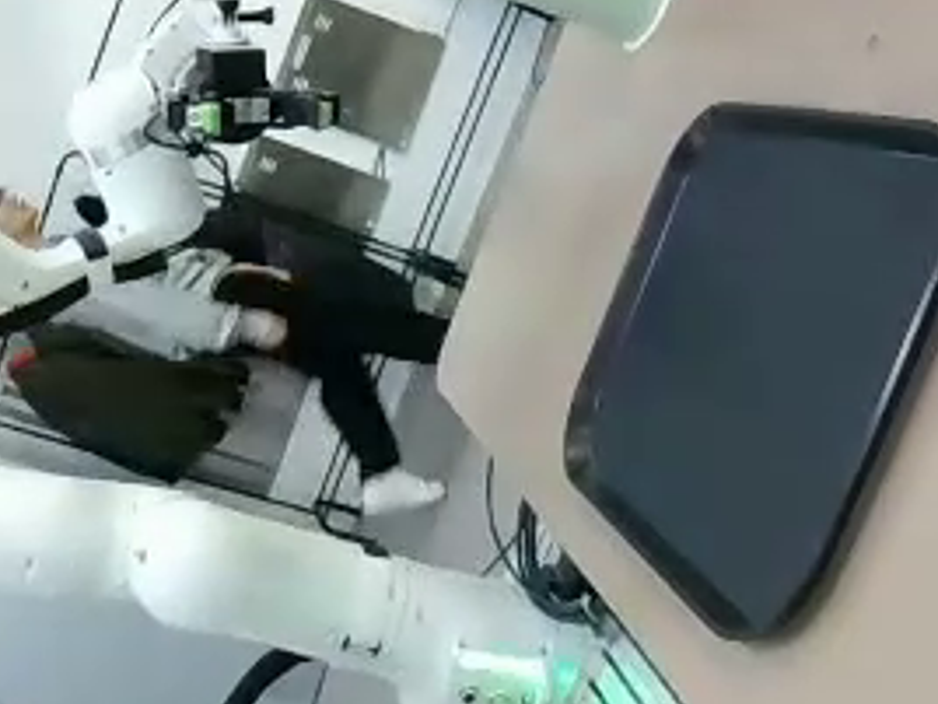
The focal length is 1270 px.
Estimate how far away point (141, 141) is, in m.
1.137
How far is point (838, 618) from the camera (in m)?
0.533
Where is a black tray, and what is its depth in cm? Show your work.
Pixel: (796, 257)
Edges: (669, 580), (851, 118)
Size in the image = √((851 - 669)² + (580 - 118)²) = 497 px
Real size ≈ 26.5 cm
Depth = focal length · real size / size in the image = 1270 · 26.5 / 497 = 67.7 cm
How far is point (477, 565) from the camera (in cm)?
347.3
